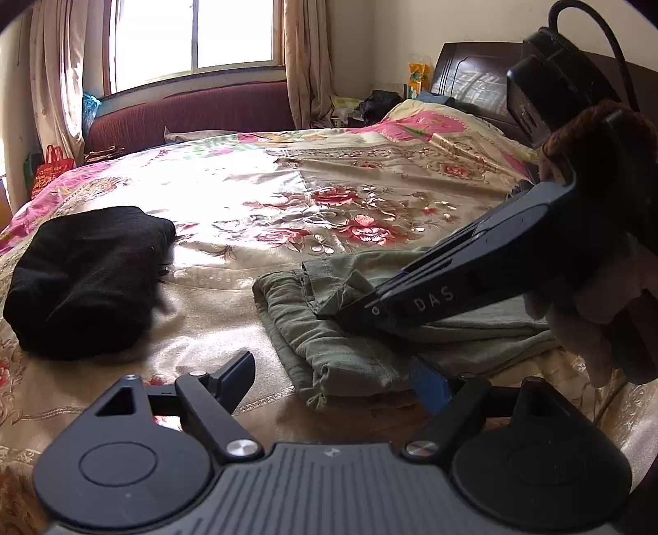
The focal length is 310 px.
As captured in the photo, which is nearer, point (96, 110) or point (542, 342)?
point (542, 342)

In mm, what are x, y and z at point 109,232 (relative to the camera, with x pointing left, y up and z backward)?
(273, 67, -302)

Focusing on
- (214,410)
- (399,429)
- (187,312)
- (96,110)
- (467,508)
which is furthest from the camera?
(96,110)

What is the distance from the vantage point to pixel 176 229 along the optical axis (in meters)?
0.41

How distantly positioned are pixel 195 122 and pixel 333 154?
5.172 feet

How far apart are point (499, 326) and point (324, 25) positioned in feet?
8.22

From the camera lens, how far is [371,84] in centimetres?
216.6

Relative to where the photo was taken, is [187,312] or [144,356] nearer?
[144,356]

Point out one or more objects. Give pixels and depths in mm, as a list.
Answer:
- dark headboard [473, 82]: 1173 mm
- maroon bench [185, 111]: 1753 mm
- folded black garment [86, 280]: 237 mm
- flowered bedspread [247, 198]: 550 mm

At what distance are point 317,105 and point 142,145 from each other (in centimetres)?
134.1

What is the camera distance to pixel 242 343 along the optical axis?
0.838 feet

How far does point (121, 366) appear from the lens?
21.9cm

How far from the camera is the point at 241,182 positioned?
628 mm

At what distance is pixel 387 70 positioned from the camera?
1.96 m

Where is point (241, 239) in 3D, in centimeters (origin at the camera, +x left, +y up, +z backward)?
(11.7, 6.2, -38.6)

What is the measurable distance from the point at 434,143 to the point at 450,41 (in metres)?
1.05

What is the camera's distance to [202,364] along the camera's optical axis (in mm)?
232

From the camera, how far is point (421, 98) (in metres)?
1.42
